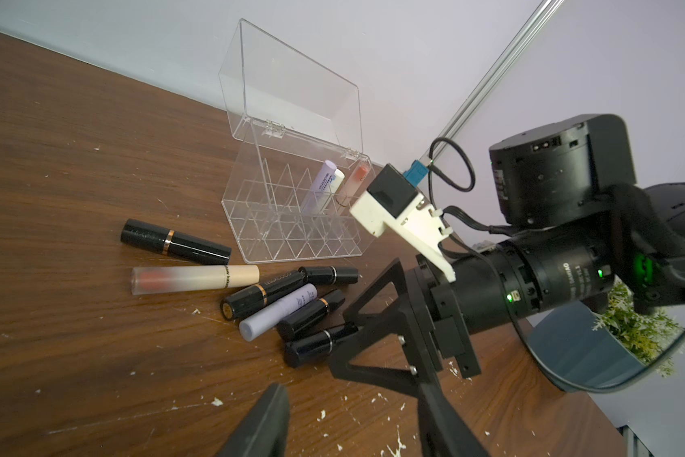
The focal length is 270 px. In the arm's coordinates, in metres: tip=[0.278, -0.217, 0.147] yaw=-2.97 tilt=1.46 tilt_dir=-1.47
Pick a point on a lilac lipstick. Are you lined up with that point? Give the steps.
Lilac lipstick: pixel (324, 181)
Where the gripper would land if lowered vertically: below the picture
Offset right in the picture: about 0.001 m
Offset up in the picture: about 0.288 m
Picture right, in the arm's axes = (cos(yaw), sin(yaw)) = (cos(-2.97), sin(-2.97)) = (-0.985, -0.171)
Picture up, in the arm's axes = (-sin(yaw), cos(yaw)) = (0.171, -0.985)
Move = offset right * picture right + offset up * picture up = 0.001 * (-0.985, -0.171) + 0.288 * (0.171, -0.985) = (0.048, -0.284) m
New position = tip + move = (0.278, -0.217) + (0.048, -0.284) = (0.326, -0.501) m
Length of the move = sqrt(0.048^2 + (-0.284)^2) = 0.288 m
Lined up (within 0.02 m)? 0.288 >= 0.02, so no
